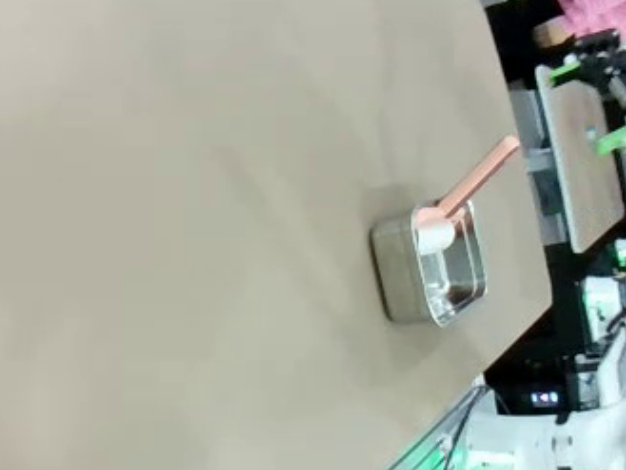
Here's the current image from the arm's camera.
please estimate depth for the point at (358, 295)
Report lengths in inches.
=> About 26.4in.
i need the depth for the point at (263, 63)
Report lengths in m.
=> Approximately 0.611m.
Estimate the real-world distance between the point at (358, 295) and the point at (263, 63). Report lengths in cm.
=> Roughly 23.9cm.
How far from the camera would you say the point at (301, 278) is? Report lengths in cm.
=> 59.6cm, roughly.
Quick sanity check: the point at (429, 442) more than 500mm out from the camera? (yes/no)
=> yes
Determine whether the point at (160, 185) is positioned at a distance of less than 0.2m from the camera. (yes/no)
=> no
